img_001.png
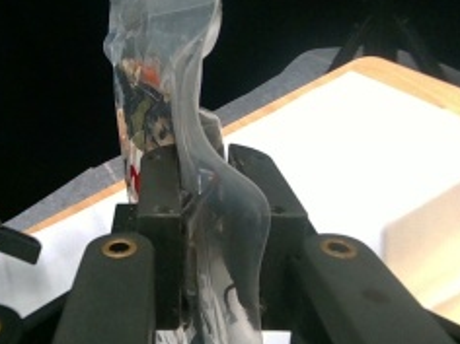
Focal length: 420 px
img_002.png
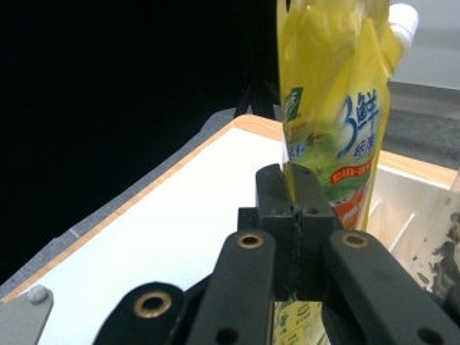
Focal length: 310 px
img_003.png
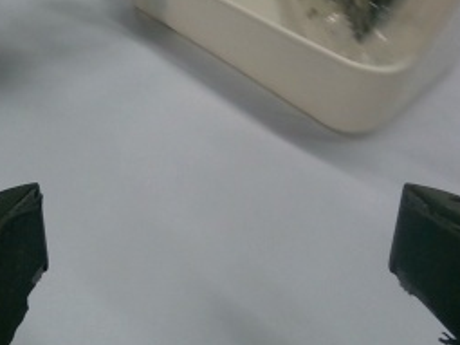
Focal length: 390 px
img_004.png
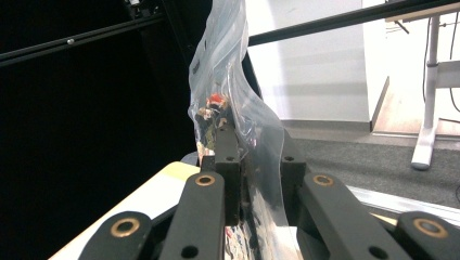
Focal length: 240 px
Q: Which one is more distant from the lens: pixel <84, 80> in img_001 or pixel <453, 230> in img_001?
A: Pixel <84, 80> in img_001 is deeper.
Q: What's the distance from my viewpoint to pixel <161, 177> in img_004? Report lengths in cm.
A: The camera is 54.0 cm from pixel <161, 177> in img_004.
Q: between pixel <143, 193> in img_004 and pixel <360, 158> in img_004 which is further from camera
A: Pixel <360, 158> in img_004, by depth.
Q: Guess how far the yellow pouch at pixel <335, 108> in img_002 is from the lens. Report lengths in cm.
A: About 9.5 cm.
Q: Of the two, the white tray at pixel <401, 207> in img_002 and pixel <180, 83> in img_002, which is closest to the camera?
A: It's the white tray at pixel <401, 207> in img_002.
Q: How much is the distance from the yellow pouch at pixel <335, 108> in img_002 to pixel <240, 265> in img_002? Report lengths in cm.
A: Around 5.8 cm, point to point.
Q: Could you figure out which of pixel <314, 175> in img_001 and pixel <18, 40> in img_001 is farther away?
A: Pixel <18, 40> in img_001 lies farther out.
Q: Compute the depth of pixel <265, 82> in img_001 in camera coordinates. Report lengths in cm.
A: Its depth is about 146.9 cm.
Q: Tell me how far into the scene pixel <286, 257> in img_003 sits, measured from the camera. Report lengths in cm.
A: It's about 18.0 cm away.
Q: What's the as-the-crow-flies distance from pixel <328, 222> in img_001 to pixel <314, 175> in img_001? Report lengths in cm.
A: Best guess: 6.1 cm.
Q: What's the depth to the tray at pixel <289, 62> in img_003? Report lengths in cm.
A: About 20.9 cm.
